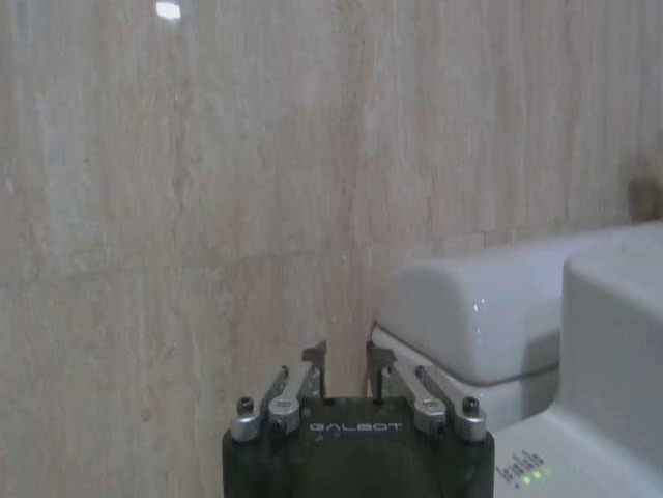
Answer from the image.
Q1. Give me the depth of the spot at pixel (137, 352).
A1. 29.6 cm.

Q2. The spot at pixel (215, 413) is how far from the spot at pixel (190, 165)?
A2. 17.8 cm.

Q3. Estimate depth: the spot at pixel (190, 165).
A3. 31.1 cm.

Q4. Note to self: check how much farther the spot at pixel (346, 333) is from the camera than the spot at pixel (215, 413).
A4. 5.7 cm.

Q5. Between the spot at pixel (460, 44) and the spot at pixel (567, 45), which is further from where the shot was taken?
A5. The spot at pixel (567, 45).

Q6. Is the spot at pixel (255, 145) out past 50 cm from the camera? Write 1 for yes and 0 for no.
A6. 0

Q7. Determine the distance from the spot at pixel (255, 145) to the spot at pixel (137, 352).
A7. 17.9 cm.

